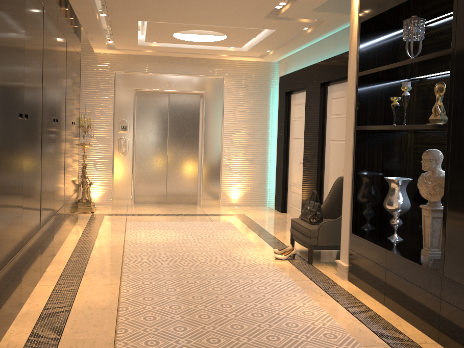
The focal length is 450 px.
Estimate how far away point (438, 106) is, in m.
3.194
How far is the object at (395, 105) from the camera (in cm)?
366.6
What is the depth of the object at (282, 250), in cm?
495.9
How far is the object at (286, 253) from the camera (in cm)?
476.6
